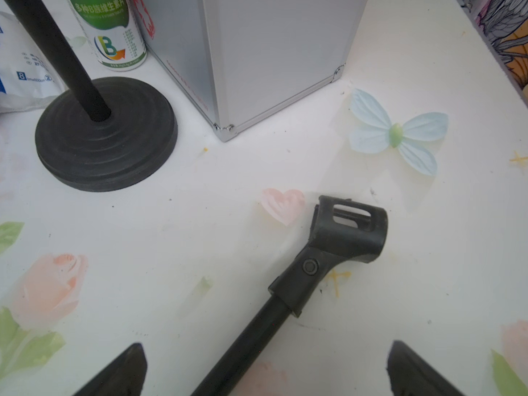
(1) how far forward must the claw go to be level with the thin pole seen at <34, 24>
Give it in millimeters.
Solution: I'd say 107 millimeters.
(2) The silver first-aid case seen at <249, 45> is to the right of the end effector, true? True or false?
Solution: false
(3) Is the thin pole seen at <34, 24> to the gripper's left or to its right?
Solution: It's left for the thin pole seen at <34, 24>.
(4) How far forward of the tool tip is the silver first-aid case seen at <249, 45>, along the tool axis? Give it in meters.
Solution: That'd be 0.143 meters.
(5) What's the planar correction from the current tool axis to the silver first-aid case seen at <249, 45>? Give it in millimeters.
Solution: It's 14 millimeters to the left and 110 millimeters up in the gripper's frame.
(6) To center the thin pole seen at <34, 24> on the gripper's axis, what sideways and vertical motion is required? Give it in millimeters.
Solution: The sideways and vertical offset from the gripper's axis to the thin pole seen at <34, 24> is 134 millimeters to the left and 116 millimeters up.
